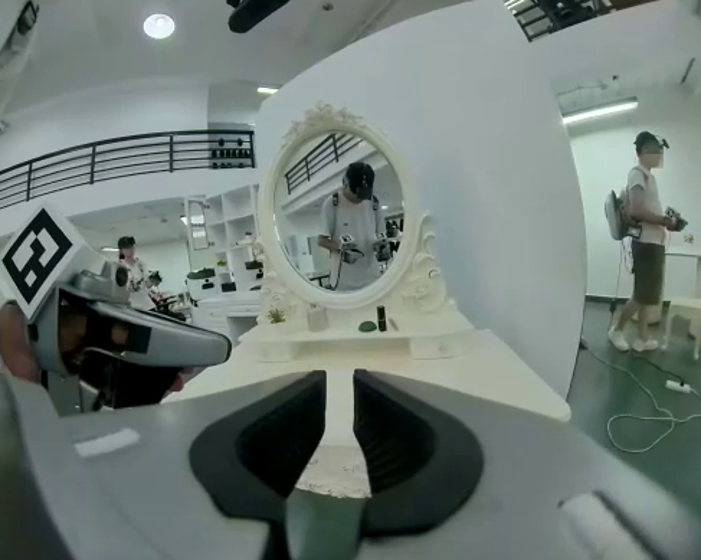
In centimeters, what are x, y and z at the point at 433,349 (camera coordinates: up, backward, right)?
(-19.5, -58.5, 23.4)

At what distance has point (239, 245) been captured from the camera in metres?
2.16

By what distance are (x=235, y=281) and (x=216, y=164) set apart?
2633 mm

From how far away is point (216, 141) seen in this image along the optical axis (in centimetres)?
319.3

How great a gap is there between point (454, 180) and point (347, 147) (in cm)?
42.9

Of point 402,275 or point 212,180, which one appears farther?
point 212,180

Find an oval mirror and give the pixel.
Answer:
[337,219]

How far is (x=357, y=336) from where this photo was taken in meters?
0.63

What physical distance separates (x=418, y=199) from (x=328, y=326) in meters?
0.49

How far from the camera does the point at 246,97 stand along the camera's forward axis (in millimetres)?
3444

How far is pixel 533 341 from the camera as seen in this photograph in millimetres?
644

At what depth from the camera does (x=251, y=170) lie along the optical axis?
136.03 inches

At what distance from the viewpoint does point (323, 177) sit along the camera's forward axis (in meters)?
0.72

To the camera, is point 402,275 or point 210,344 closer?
point 210,344

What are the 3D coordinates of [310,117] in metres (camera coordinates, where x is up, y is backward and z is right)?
(0.532, -0.595, -0.128)

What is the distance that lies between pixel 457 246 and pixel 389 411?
0.84 metres

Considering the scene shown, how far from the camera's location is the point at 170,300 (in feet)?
9.54

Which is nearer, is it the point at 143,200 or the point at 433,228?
the point at 433,228

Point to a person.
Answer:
(645,241)
